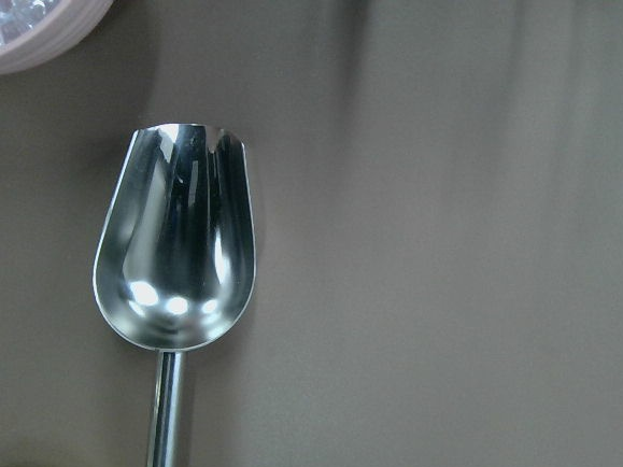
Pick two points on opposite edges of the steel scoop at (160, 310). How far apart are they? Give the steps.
Actual span ≈ 8.3 cm
Opposite edges: (94, 292), (228, 329)
Apparent span = √((228 - 94)² + (329 - 292)²) = 139 px
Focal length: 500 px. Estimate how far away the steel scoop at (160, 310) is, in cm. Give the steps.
Distance from the camera = focal length · actual span / apparent span = 500 · 8.3 / 139 = 29.9 cm
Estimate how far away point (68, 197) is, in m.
0.336
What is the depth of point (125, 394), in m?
0.351
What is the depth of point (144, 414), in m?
0.353
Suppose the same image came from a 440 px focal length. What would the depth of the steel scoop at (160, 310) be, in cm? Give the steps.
Distance from the camera = focal length · actual span / apparent span = 440 · 8.3 / 139 = 26.3 cm
